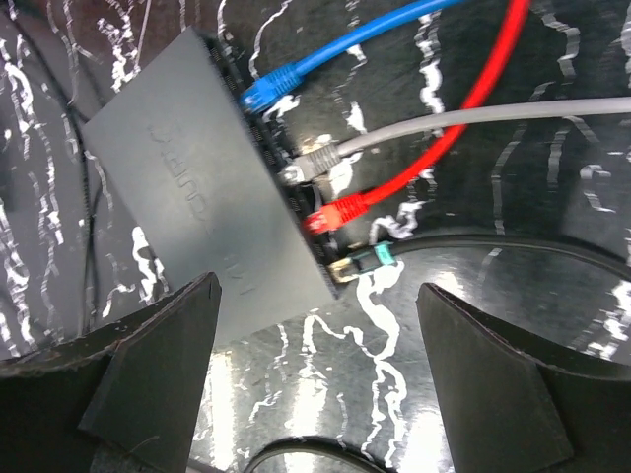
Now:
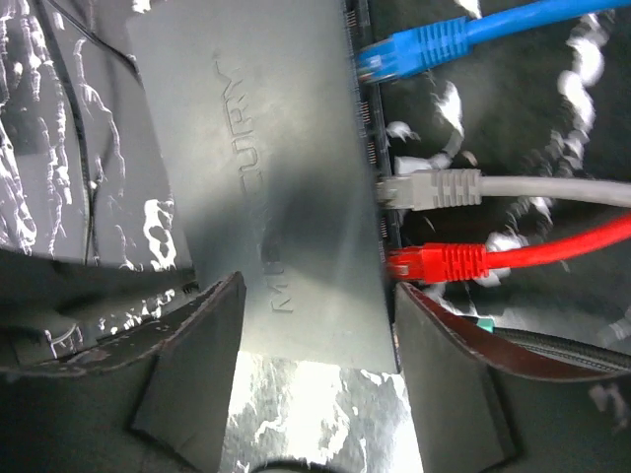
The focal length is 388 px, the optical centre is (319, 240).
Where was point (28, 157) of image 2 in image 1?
[18, 209]
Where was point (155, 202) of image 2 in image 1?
[139, 228]
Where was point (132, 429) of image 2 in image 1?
on the gripper
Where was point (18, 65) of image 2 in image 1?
[7, 132]
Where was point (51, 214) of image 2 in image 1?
[43, 257]
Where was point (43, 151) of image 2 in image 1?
[34, 201]
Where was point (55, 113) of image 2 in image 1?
[45, 167]
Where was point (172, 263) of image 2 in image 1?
[160, 277]
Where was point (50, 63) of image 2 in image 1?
[39, 126]
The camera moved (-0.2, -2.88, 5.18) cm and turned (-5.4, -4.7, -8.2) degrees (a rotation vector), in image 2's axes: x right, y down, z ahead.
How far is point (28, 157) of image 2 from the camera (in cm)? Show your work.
Same point in image 1: (18, 209)
Lens distortion: small
Corrected for the turn = (18, 209) rotated by (5.4, 4.7, 8.2) degrees = (71, 136)
Parallax in x = 71 - 28 = 43 px
Pixels from centre = 71 - 319 = -248 px
Depth = (focal length × move right - pixels from centre × move ahead) / parallax = (388 × (-0.2) - (-248) × 5.18) / 43 = (-77.6 - (-1284.64)) / 43 = 1207.04 / 43 = 28.1 cm
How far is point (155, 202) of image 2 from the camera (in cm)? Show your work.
Same point in image 1: (139, 228)
Lens distortion: small
Corrected for the turn = (139, 228) rotated by (5.4, 4.7, 8.2) degrees = (181, 169)
Parallax in y = 169 - 202 = -33 px
Pixels from centre = 169 - 240 = -71 px
Depth = (focal length × move down - pixels from centre × move ahead) / parallax = (388 × (-2.88) - (-71) × 5.18) / (-33) = (-1117.44 - (-367.78)) / (-33) = -749.66 / (-33) = 22.7 cm
